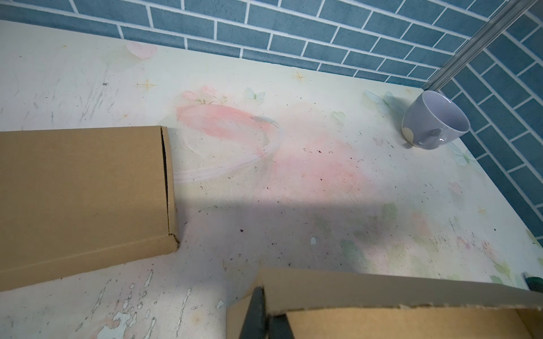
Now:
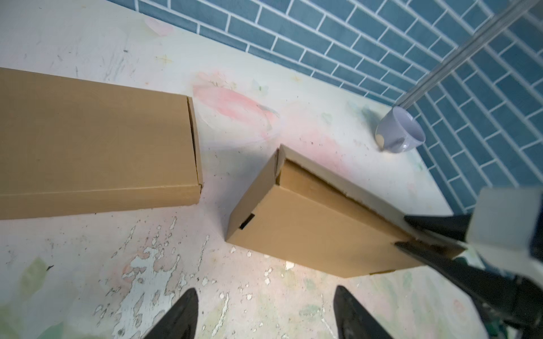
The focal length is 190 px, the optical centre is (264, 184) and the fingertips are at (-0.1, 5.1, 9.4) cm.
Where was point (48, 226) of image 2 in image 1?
[10, 300]
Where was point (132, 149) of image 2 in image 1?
[91, 203]
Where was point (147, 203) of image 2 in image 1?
[117, 259]
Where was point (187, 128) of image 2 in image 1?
[160, 166]
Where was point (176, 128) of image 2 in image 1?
[145, 169]
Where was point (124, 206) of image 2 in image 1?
[92, 266]
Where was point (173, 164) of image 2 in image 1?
[139, 214]
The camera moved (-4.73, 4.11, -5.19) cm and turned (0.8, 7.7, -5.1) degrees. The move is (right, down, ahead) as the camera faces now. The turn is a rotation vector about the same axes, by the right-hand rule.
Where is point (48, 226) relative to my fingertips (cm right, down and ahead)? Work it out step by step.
Same point in image 1: (10, 300)
Lens distortion: small
With the camera's turn undone = (10, 300) rotated by (-0.8, -7.7, 5.1) degrees = (-94, 302)
Parallax in x = -94 - 48 = -142 px
Pixels from centre = -94 - 264 = -358 px
Depth = (focal length * move right - pixels from centre * move ahead) / parallax = (190 * (-4.73) - (-358) * (-5.19)) / (-142) = (-898.7 - 1858.02) / (-142) = -2756.72 / (-142) = 19.4 cm
Right of the camera: about -22.1 cm
Down from the camera: about 3.9 cm
Offset = (right, down, depth) - fingertips = (-22.1, 3.9, 19.4) - (-0.1, 5.1, 9.4) = (-22.0, -1.2, 10.0) cm
Between the fingers? no
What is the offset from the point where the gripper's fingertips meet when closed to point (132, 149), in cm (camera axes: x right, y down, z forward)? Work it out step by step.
Same point in image 1: (91, 203)
Lens distortion: small
With the camera's turn undone = (91, 203) rotated by (-0.8, -7.7, 5.1) degrees = (36, 190)
Parallax in x = 36 - 132 = -96 px
Pixels from centre = 36 - 264 = -228 px
Depth = (focal length * move right - pixels from centre * move ahead) / parallax = (190 * (-4.73) - (-228) * (-5.19)) / (-96) = (-898.7 - 1183.32) / (-96) = -2082.02 / (-96) = 21.7 cm
Right of the camera: about -15.0 cm
Down from the camera: about -3.8 cm
Offset = (right, down, depth) - fingertips = (-15.0, -3.8, 21.7) - (-0.1, 5.1, 9.4) = (-14.9, -8.9, 12.3) cm
Between the fingers? no
